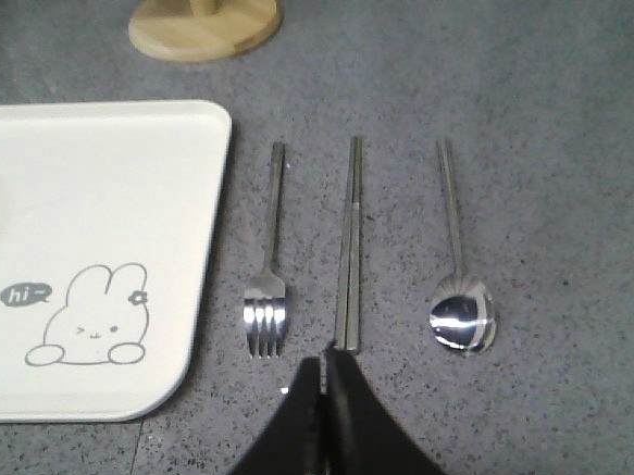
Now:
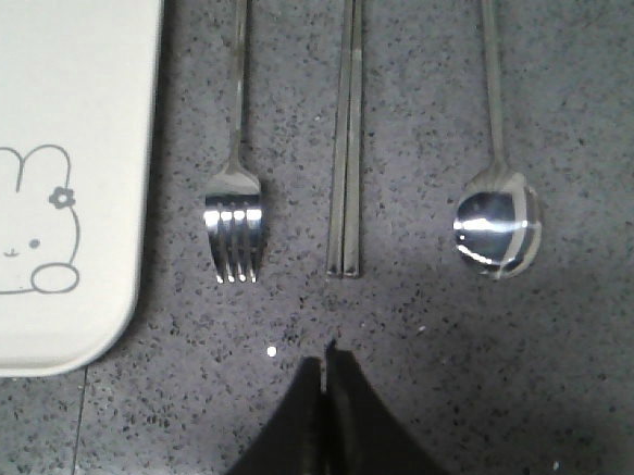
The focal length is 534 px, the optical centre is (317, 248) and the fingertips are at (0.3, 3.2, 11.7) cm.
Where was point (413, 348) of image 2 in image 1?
[402, 407]
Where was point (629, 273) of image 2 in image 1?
[568, 352]
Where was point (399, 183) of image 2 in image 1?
[388, 288]
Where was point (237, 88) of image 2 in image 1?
[271, 226]
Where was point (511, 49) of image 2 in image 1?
[467, 203]
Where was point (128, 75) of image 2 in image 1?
[194, 219]
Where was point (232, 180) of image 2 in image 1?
[264, 282]
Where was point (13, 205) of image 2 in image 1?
[101, 303]
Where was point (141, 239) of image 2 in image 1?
[195, 325]
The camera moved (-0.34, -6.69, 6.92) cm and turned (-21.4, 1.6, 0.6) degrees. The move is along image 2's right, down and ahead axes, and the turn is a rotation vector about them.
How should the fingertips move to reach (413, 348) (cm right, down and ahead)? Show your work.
Match in image 1: (402, 407)
Lens distortion: small
Without the rotation = (402, 407) rotated by (21.4, -1.6, -0.6) degrees = (384, 202)
Shift in y = 202 - 348 = -146 px
Pixels from centre = 202 - 248 = -46 px
Depth = (focal length * move down - pixels from centre * move ahead) / shift = (534 * (-6.69) - (-46) * 6.92) / (-146) = (-3572.46 - (-318.32)) / (-146) = -3254.14 / (-146) = 22.3 cm
Right of the camera = (x - centre x) * depth / focal length = (413 - 317) * 22.3 / 534 = 4.0 cm
Down from the camera = (y - centre y) * depth / focal length = (348 - 248) * 22.3 / 534 = 4.2 cm
Offset = (right, down, depth) - fingertips = (4.0, 4.2, 22.3) - (0.3, 3.2, 11.7) = (3.7, 1.0, 10.6) cm
Is that point where the fingertips would close? no
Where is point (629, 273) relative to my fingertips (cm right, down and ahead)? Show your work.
Match in image 1: (568, 352)
Lens distortion: small
Without the rotation = (568, 352) rotated by (21.4, -1.6, -0.6) degrees = (550, 148)
Shift in y = 148 - 273 = -125 px
Pixels from centre = 148 - 248 = -100 px
Depth = (focal length * move down - pixels from centre * move ahead) / shift = (534 * (-6.69) - (-100) * 6.92) / (-125) = (-3572.46 - (-692)) / (-125) = -2880.46 / (-125) = 23.0 cm
Right of the camera = (x - centre x) * depth / focal length = (629 - 317) * 23.0 / 534 = 13.4 cm
Down from the camera = (y - centre y) * depth / focal length = (273 - 248) * 23.0 / 534 = 1.1 cm
Offset = (right, down, depth) - fingertips = (13.4, 1.1, 23.0) - (0.3, 3.2, 11.7) = (13.1, -2.1, 11.3) cm
Is that point where the fingertips would close? no
